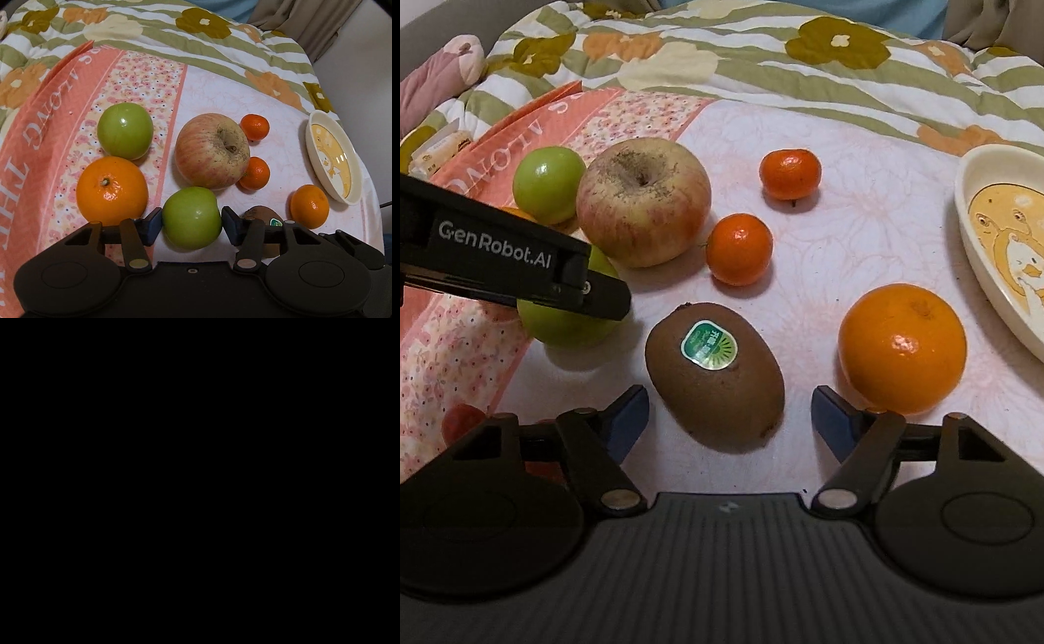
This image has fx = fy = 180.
[request] Check whether the distance from the camera to the big red apple located at 212,152 is below 70 mm.
[reply] No
[request] What distance separates the big red apple located at 212,152 from the green apple located at 191,218?
[reply] 52 mm
[request] Estimate the camera's range to the green apple located at 191,218.
[reply] 124 mm
[request] The spot at 326,102 or the spot at 121,218, which one's closer?
[reply] The spot at 121,218
